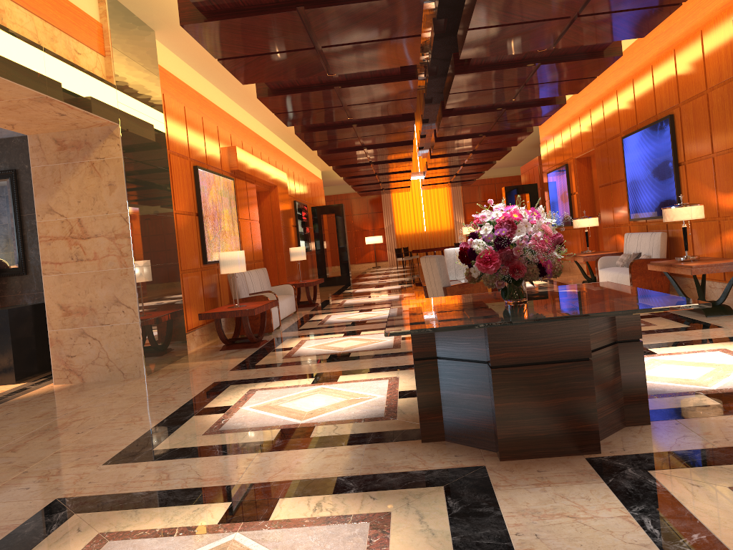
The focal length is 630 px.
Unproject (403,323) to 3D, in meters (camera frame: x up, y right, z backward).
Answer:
(-0.40, 0.20, -3.45)

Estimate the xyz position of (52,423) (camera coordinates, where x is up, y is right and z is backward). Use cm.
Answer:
(-141, -254, -514)

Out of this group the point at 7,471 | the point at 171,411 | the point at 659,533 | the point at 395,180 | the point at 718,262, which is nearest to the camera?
the point at 659,533

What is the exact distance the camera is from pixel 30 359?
7.54m

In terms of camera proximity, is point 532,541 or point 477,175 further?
point 477,175

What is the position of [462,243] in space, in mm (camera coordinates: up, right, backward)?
(37, 611, -4028)

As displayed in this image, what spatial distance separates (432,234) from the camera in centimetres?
3079

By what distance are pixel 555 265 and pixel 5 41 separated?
443cm

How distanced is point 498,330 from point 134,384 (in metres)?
4.55

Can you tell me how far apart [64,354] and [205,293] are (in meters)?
2.60

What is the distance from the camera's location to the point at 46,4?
573cm

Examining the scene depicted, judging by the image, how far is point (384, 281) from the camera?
62.9 feet

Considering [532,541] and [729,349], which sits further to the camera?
[729,349]

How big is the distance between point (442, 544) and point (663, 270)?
6.17 metres

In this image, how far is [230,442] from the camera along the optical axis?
411 cm

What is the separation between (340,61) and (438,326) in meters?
4.77

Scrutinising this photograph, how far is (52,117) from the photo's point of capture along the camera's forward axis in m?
6.24

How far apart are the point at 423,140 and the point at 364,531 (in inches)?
688

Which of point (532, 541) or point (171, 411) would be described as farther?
point (171, 411)

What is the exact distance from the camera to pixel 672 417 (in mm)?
3738

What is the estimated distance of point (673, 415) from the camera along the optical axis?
3.78m

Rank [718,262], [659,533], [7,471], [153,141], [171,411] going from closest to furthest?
1. [659,533]
2. [7,471]
3. [171,411]
4. [718,262]
5. [153,141]

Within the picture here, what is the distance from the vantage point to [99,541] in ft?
9.23
